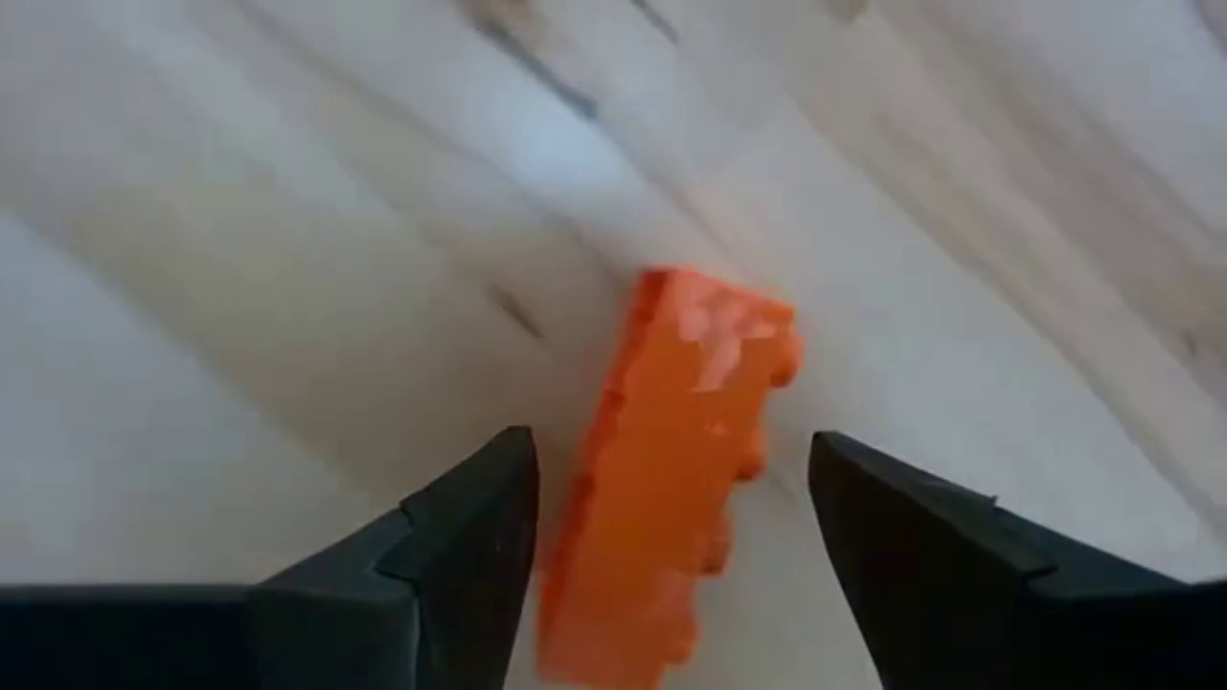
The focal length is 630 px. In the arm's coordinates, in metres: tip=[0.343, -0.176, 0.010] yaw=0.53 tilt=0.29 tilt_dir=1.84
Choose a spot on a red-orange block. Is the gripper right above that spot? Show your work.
Red-orange block: pixel (670, 487)
Spot straight below the gripper: (683, 453)
Offset right in the picture ≈ -0.005 m
Offset up in the picture ≈ -0.001 m
Picture right, in the arm's axes = (cos(yaw), sin(yaw)) = (cos(0.53), sin(0.53)) = (0.863, 0.506)
Picture up, in the arm's axes = (-sin(yaw), cos(yaw)) = (-0.506, 0.863)
Move = offset right × picture right + offset up × picture up = -0.005 × (0.863, 0.506) + (-0.001) × (-0.506, 0.863) = (-0.004, -0.003) m
Target = tip + move = (0.343, -0.176) + (-0.004, -0.003) = (0.339, -0.179) m
Distance to move = √((-0.004)² + (-0.003)²) = 0.005 m
Lined up (within 0.02 m)? 0.005 < 0.02, so yes
